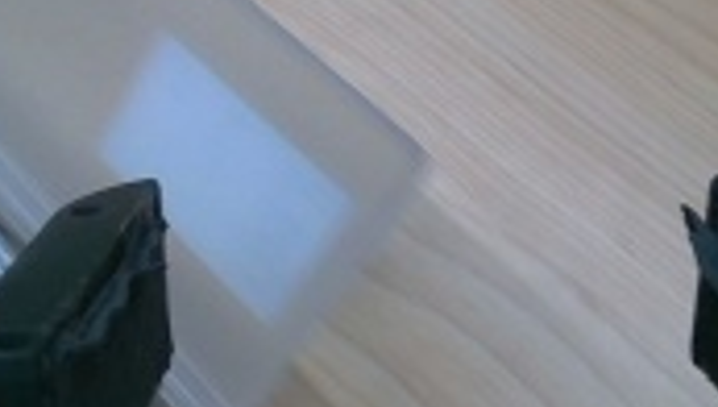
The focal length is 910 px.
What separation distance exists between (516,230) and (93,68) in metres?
0.106

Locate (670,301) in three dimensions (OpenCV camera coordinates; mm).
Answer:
(74, 23, 214)

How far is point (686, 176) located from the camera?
0.230 metres

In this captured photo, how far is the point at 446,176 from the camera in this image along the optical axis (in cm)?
22.8

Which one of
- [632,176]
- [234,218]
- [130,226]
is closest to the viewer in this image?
[130,226]

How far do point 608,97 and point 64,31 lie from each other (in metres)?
0.138

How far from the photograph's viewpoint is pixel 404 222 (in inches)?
8.73

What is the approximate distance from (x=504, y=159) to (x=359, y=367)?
6.6 cm

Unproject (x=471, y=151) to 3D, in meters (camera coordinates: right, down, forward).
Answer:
(0.029, -0.013, 0.231)

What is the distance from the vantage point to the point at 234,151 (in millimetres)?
172

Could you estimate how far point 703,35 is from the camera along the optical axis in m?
0.250

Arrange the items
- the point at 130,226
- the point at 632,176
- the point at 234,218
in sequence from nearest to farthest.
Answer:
the point at 130,226
the point at 234,218
the point at 632,176

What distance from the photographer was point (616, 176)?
229 millimetres

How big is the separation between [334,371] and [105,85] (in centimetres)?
8.0

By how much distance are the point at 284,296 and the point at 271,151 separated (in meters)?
0.027

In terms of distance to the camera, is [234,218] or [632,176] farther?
[632,176]

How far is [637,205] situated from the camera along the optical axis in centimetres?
22.5

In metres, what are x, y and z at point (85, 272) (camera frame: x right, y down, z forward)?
(-0.024, 0.006, 0.080)

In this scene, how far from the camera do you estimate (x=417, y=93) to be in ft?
0.785

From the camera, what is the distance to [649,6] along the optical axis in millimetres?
254

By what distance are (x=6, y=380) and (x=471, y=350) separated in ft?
0.493
